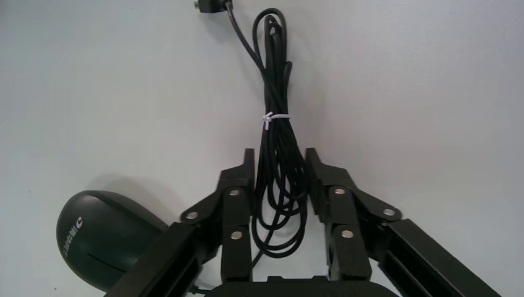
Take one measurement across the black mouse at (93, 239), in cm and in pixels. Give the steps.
Real size ≈ 6.9 cm
Edge pixels: (69, 267), (130, 199)
Size in the image = √((130 − 69)² + (267 − 199)²) = 91 px
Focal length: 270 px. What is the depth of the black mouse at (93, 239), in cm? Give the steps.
Depth = focal length × real size / size in the image = 270 × 6.9 / 91 = 20.5 cm
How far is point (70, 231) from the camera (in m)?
0.206
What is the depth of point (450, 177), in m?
0.160
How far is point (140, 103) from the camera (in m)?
0.218
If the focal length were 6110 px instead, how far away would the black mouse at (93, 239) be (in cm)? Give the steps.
Depth = focal length × real size / size in the image = 6110 × 6.9 / 91 = 463.3 cm
